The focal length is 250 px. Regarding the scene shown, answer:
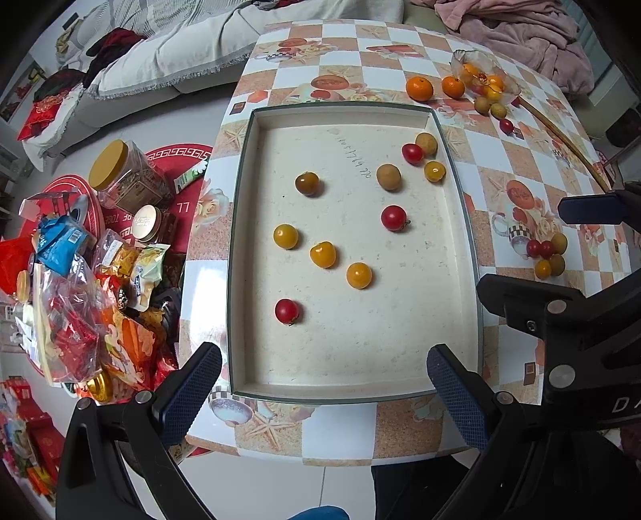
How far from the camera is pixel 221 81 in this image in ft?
2.589

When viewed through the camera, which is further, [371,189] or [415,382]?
[371,189]

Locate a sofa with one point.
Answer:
(168, 52)

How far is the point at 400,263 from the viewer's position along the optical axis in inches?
8.59

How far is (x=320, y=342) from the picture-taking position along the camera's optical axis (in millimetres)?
209

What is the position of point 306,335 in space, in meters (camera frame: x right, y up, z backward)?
(-0.014, -0.054, -0.210)

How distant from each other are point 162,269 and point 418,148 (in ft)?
1.382

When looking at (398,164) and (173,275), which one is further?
(173,275)

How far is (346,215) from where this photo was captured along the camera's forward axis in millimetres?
229

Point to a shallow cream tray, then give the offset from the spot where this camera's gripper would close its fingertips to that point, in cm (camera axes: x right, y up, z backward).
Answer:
(353, 351), offset (2.6, -3.4, -7.5)

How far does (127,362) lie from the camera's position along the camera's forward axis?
300mm

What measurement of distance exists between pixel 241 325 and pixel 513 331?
0.910 ft

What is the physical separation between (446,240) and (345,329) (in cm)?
13.2

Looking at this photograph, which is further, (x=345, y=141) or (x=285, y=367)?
(x=345, y=141)

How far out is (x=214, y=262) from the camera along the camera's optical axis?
231 mm

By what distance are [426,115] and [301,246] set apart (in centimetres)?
21.5

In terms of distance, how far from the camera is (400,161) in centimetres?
24.0

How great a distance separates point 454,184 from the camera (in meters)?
0.206

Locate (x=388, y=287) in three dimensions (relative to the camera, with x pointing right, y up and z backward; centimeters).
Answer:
(5.8, -1.3, -21.5)
